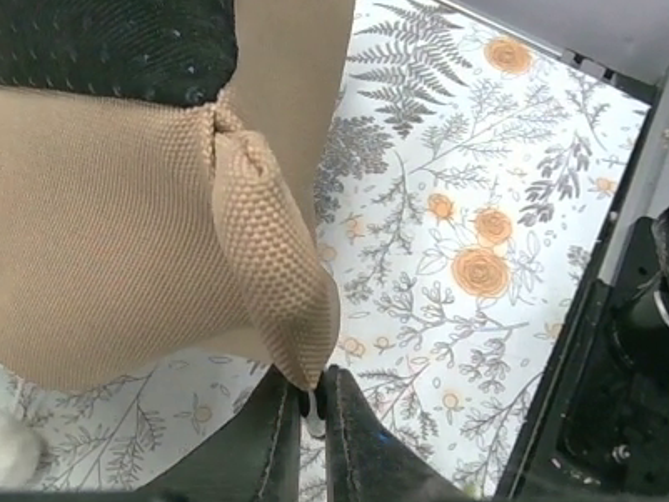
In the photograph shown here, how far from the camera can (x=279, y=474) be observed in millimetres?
99

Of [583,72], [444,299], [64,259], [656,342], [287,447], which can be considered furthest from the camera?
[583,72]

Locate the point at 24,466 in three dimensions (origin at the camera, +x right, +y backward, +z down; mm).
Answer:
(-165, -334, 114)

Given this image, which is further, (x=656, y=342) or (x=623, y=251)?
(x=623, y=251)

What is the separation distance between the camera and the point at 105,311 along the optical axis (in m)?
0.137

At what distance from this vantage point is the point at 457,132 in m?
0.509

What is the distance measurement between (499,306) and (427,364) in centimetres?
6.8

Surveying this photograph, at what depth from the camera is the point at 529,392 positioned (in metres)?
0.406

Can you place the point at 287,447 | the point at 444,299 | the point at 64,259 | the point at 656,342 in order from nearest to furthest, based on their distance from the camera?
1. the point at 287,447
2. the point at 64,259
3. the point at 656,342
4. the point at 444,299

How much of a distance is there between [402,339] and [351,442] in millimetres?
319

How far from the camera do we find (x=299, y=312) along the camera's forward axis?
0.108 m

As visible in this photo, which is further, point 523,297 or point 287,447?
point 523,297

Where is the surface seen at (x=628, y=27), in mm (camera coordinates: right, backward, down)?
(254, -584, -193)

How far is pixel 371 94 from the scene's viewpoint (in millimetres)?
515

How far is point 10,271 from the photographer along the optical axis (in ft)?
0.485

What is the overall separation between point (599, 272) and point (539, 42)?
0.232 m

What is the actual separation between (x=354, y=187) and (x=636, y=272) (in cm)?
20.5

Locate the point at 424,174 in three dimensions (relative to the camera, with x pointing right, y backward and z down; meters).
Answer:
(0.065, -0.483, -0.055)

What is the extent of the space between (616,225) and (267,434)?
445mm

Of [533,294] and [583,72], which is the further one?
[583,72]

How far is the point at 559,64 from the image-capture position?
567 millimetres

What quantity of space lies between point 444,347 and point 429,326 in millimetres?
17

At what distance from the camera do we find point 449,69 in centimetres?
54.3
